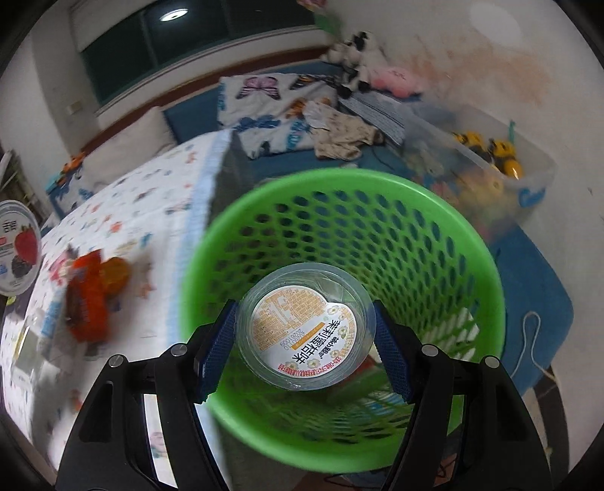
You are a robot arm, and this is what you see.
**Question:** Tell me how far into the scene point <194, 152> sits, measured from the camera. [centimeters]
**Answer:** I'd estimate 42.0cm.

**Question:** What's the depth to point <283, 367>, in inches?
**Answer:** Somewhere near 3.8in.

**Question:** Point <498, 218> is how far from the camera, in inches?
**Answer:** The camera is 15.5in from point <498, 218>.

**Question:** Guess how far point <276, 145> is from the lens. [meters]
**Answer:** It's 0.948m away.

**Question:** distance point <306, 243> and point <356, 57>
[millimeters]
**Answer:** Roughly 1066mm in a straight line.

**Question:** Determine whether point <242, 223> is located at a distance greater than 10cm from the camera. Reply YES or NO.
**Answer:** YES.

